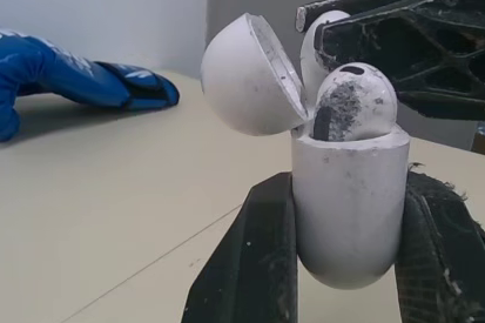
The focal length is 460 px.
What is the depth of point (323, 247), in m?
0.08
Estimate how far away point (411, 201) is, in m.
0.08
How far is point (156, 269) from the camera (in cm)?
31.3
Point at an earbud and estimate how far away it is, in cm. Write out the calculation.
Position in the image: (356, 101)
Edges: (316, 102), (397, 102)
Span in pixels = 397 - 316 = 81 px
Physical span ≈ 1.4 cm
Depth = focal length · physical span / span in pixels = 460 · 1.4 / 81 = 8.0 cm
